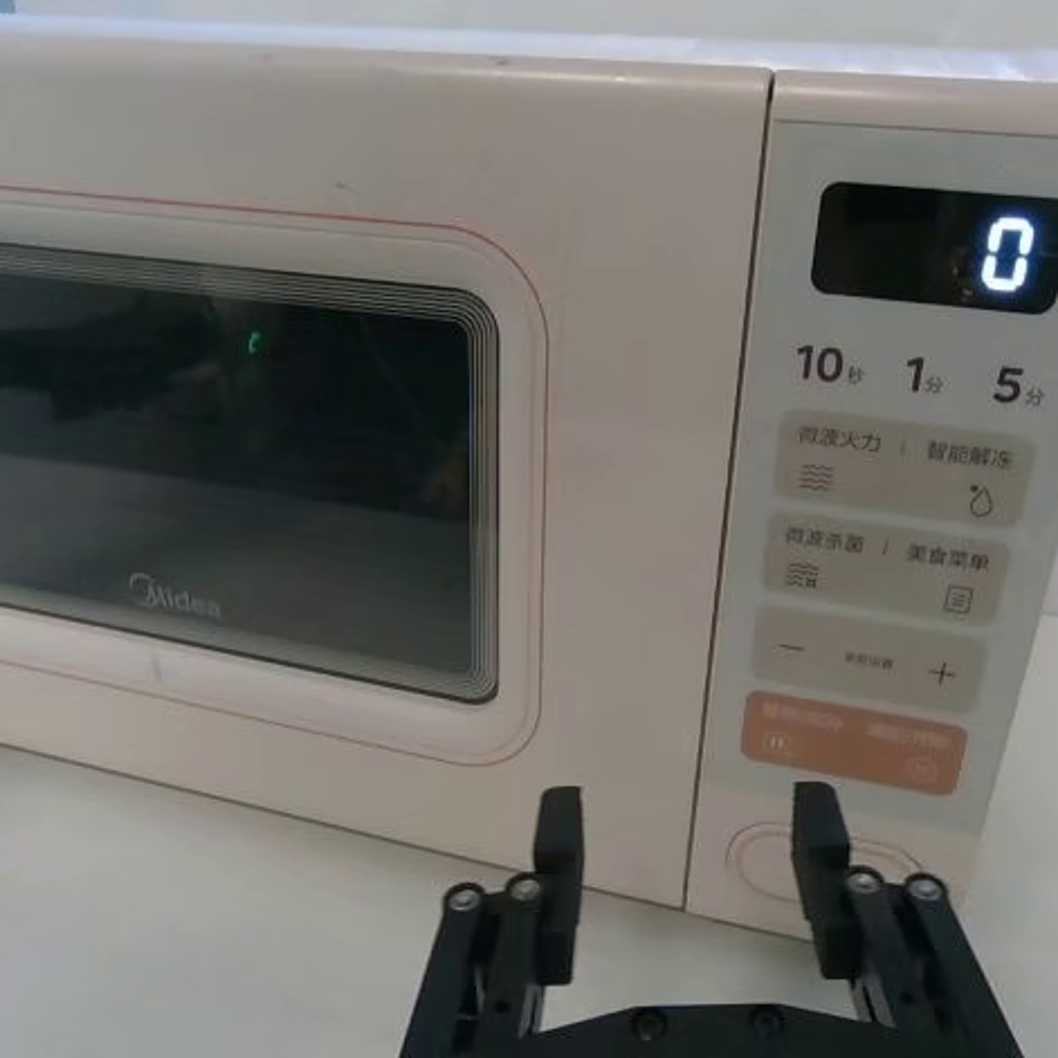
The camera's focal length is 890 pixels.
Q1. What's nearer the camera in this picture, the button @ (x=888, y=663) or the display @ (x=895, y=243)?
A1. the display

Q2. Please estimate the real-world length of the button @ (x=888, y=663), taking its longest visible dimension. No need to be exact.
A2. 2 inches

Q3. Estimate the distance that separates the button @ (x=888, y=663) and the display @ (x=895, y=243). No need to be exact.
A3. 4 inches

